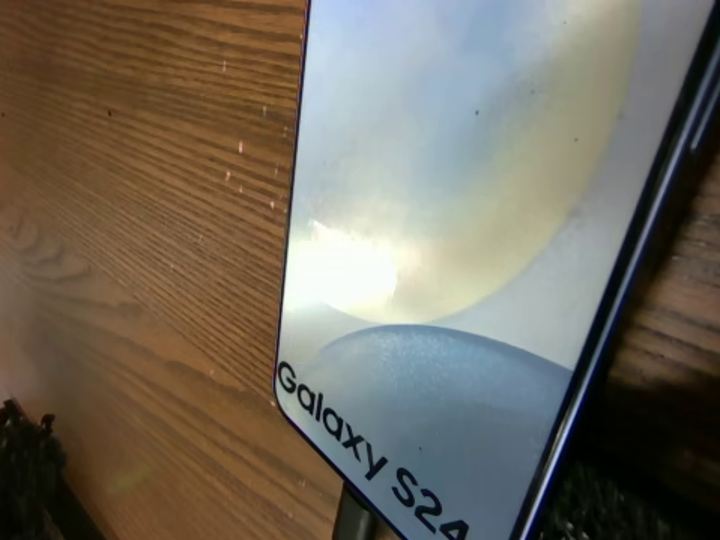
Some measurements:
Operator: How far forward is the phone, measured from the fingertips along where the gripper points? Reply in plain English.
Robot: Along where the gripper points, the separation between its tips and the phone is 0.3 in.
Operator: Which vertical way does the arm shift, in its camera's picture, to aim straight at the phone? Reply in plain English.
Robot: In my own camera frame, to point at the phone I have to go up.
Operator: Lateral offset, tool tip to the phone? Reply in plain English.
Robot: The side-to-side move that centers the gripper on the phone is 1.3 in to the right.
